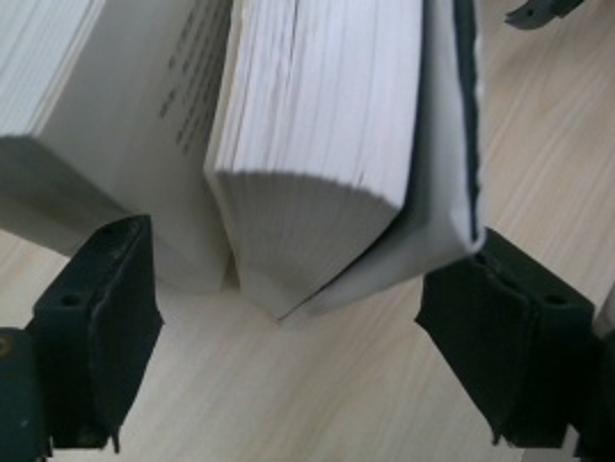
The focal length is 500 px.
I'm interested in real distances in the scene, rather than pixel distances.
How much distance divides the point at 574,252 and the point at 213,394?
7.82 inches

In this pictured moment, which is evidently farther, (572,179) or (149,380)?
(572,179)

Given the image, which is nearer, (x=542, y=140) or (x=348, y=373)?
(x=348, y=373)

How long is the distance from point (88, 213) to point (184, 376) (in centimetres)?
15.3

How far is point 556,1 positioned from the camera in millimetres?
248

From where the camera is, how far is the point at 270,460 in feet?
0.789

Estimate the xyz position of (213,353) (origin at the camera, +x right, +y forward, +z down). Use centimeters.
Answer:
(-4.8, 24.9, 6.2)

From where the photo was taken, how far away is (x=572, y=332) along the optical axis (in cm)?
7.1

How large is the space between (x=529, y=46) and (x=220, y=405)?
26.4cm

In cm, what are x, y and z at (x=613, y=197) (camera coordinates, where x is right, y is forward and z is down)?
(16.0, 28.3, -1.8)

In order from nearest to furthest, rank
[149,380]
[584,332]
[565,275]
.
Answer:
[584,332] → [149,380] → [565,275]

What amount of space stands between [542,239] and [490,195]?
0.034 m

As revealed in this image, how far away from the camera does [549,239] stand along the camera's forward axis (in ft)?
0.904

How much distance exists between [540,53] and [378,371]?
0.204 metres

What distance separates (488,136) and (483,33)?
6.5 centimetres

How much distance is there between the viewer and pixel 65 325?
0.212ft

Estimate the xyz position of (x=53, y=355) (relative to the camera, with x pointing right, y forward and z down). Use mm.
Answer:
(-35, 65, 17)

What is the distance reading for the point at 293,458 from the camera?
0.241m

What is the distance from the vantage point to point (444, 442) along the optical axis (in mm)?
248

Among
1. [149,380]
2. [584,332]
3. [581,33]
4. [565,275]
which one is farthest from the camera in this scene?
[581,33]

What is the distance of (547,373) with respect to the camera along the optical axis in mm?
72

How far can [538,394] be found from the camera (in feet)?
0.240
